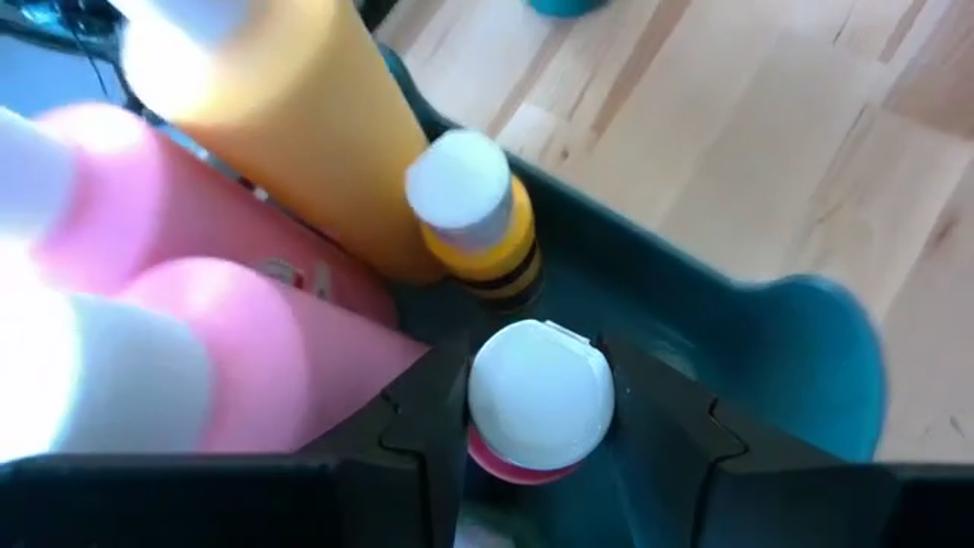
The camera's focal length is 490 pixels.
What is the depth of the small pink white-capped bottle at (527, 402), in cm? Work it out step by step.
Real size ≈ 2.6 cm
Endpoints: (467, 402), (614, 402)
Size in pixels = 614 - 467 = 147 px
Depth = focal length * real size / size in pixels = 490 * 2.6 / 147 = 8.7 cm
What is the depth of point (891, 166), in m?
0.203
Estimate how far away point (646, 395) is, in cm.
7.7
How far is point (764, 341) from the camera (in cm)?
15.6
